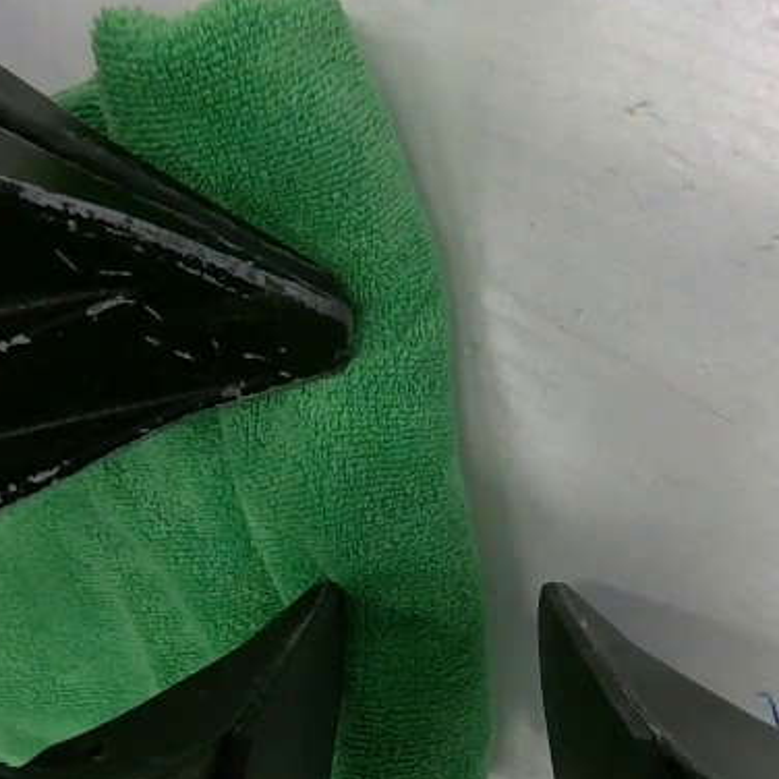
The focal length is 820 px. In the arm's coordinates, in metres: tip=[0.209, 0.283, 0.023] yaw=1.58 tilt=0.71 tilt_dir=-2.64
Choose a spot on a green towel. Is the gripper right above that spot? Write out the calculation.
Green towel: pixel (1, 641)
Where the gripper would land: (439, 602)
Offset right in the picture ≈ -0.120 m
Offset up in the picture ≈ -0.030 m
Picture right, in the arm's axes = (cos(yaw), sin(yaw)) = (cos(1.58), sin(1.58)) = (-0.009, 1.000)
Picture up, in the arm's axes = (-sin(yaw), cos(yaw)) = (-1.000, -0.009)
Move = offset right × picture right + offset up × picture up = -0.120 × (-0.009, 1.000) + (-0.030) × (-1.000, -0.009) = (0.031, -0.120) m
Goal = tip + move = (0.209, 0.283) + (0.031, -0.120) = (0.240, 0.163) m
Length of the move = √(0.031² + (-0.120)²) = 0.124 m
Lined up (within 0.02 m)? 0.124 ≥ 0.02, so no
